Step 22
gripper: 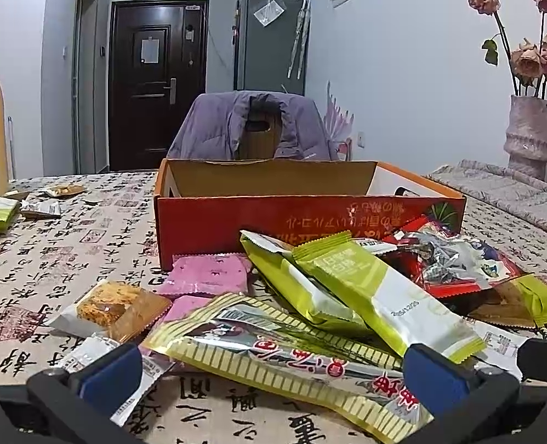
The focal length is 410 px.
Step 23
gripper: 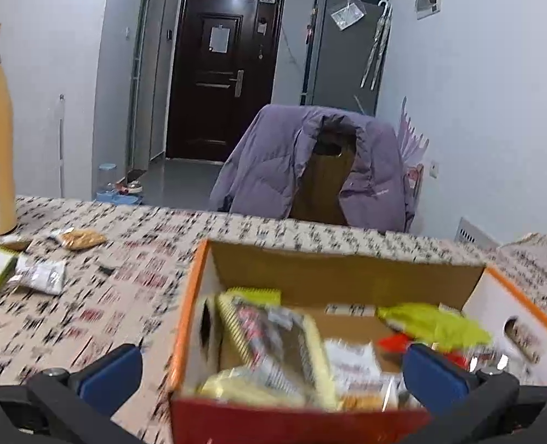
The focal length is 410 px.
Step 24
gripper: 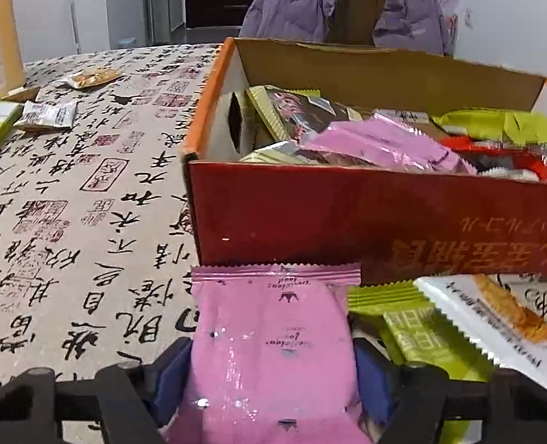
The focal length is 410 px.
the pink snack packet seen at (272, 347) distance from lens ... 0.141 m
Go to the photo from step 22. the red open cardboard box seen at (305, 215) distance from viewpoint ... 0.381 m
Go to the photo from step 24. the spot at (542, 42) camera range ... 1.082 m
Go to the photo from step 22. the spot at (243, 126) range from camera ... 1.377 m
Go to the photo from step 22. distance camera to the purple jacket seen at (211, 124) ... 1.375 m
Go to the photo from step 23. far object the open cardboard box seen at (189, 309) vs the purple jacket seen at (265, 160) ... the purple jacket
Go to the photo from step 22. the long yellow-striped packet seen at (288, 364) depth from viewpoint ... 0.195 m
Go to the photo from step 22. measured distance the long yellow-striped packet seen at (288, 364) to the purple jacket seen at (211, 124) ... 1.268 m
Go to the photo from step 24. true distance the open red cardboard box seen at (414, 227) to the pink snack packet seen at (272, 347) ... 0.082 m
